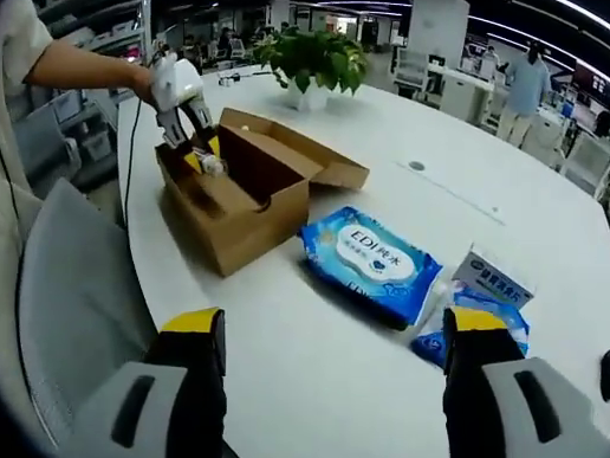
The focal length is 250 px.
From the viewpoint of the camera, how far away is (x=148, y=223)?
1.296 ft

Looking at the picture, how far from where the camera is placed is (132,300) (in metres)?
0.31

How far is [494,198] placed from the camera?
44.9 centimetres

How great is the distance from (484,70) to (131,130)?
5557mm

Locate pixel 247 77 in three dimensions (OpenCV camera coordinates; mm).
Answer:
(-366, -879, 1253)

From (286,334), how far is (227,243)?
12.7cm

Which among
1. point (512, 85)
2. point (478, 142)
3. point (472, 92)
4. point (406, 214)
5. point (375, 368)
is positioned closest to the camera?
point (375, 368)

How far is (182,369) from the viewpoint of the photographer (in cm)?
6.8

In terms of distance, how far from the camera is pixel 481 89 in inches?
83.72

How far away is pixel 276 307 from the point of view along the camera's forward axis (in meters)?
0.30

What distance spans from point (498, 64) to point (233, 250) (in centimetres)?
609.1

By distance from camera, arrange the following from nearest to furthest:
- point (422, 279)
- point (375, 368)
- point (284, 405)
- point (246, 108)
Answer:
point (284, 405)
point (375, 368)
point (422, 279)
point (246, 108)

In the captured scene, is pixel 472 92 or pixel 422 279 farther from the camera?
pixel 472 92

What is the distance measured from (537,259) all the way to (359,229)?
0.36 metres

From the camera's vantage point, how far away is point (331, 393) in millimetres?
221

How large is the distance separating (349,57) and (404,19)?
223.20 inches

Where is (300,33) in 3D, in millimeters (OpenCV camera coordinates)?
(-29, -559, 559)

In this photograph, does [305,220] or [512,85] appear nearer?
[305,220]

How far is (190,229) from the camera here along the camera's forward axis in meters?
0.36

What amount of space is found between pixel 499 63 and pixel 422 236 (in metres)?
6.17

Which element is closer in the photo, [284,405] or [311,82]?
[284,405]

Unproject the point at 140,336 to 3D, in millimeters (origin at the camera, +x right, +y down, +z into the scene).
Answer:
(-228, 152, 263)

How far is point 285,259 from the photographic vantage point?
0.35 meters
